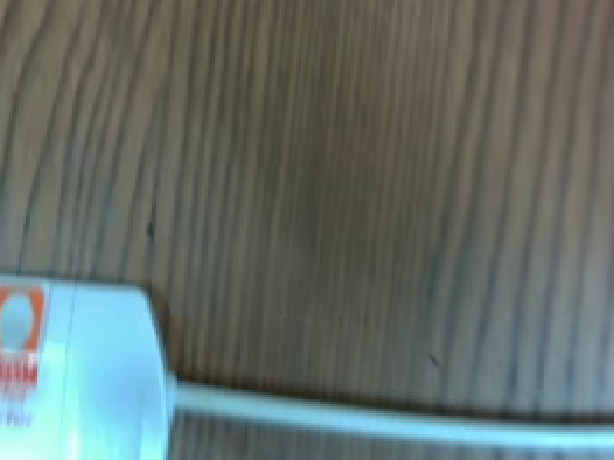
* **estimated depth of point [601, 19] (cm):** 26.8
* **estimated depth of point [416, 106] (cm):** 25.7
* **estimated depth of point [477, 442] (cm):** 25.5
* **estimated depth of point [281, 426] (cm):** 24.6
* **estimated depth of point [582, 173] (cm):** 26.4
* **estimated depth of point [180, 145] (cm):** 24.5
